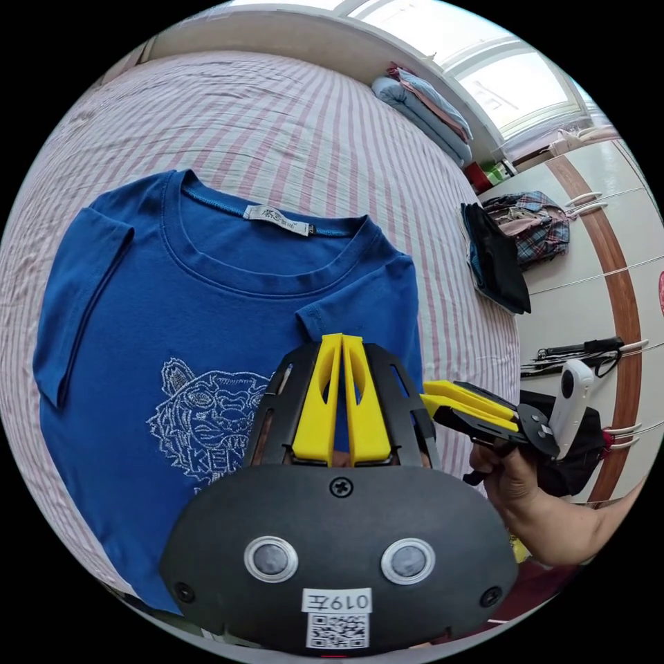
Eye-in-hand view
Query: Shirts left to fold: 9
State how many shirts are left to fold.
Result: There are 9 shirts left to fold.
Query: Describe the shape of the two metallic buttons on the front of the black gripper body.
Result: Round, like discs
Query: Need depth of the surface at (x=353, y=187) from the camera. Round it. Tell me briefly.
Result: 0.50 m or so.
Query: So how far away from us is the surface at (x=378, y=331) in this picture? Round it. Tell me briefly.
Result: About 0.44 m.
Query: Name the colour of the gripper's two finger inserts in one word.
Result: Yellow
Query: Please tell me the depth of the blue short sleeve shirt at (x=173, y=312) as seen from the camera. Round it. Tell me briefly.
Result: Looks like 0.25 m.
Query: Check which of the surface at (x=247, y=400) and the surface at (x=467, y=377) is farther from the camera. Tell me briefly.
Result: the surface at (x=467, y=377)
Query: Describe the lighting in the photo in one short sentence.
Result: Bright daylight comes in through the window at the top right.
